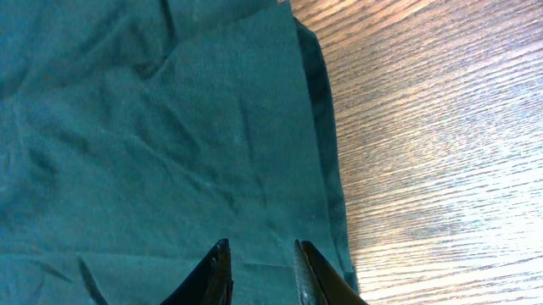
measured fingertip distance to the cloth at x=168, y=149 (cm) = 9.5
